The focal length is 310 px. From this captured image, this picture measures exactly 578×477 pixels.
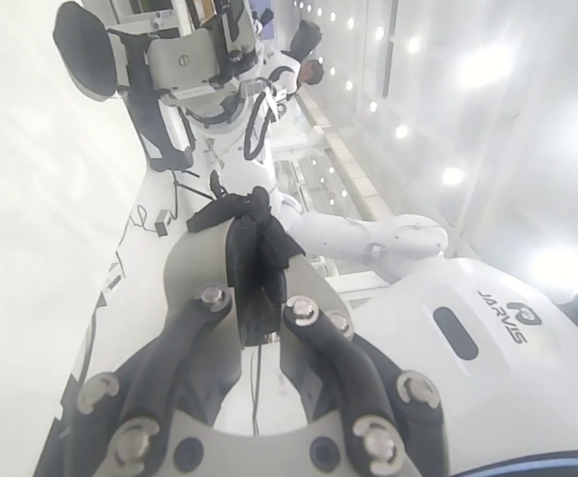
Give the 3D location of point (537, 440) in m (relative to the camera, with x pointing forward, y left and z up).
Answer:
(0.337, -0.240, -0.196)

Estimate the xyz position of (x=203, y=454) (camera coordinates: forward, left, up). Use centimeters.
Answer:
(6.0, 1.6, -4.0)

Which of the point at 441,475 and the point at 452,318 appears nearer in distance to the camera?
the point at 441,475

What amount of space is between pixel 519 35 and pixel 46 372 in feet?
16.69

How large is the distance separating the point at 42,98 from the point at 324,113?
276.77 inches

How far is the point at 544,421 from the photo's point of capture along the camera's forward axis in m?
0.34

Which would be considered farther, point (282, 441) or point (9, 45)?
point (9, 45)

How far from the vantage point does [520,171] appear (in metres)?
4.09

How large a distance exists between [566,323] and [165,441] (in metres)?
0.49

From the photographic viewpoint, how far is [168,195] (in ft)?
9.13

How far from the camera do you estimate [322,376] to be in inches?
3.17

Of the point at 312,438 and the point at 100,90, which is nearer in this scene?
the point at 312,438

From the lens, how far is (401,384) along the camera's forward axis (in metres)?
0.08

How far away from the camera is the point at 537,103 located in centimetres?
377.9

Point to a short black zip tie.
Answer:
[216,184]

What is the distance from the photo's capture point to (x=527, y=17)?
3.64m

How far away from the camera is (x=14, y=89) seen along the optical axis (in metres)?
0.35

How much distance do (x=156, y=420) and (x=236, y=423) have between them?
400mm
